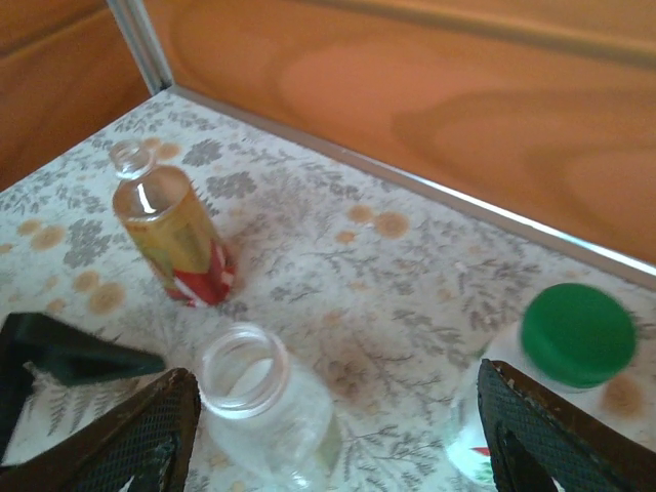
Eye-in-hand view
<question>If the dark green cap seen at column 577, row 335 and the amber bottle seen at column 169, row 231 were accidentally swapped, on which side of the dark green cap seen at column 577, row 335 would the amber bottle seen at column 169, row 231 then be, right or left?
A: left
B: right</question>
<answer>B</answer>
<question>If you spun the picture half a turn, which of the dark green cap seen at column 577, row 335 or the amber bottle seen at column 169, row 231 would sit higher in the frame?
A: the amber bottle
B: the dark green cap</question>
<answer>B</answer>
<question>If this photo were mirrored left-to-right, would the amber bottle seen at column 169, row 231 appear on the right or left of the dark green cap seen at column 577, row 335?
A: left
B: right</question>
<answer>B</answer>
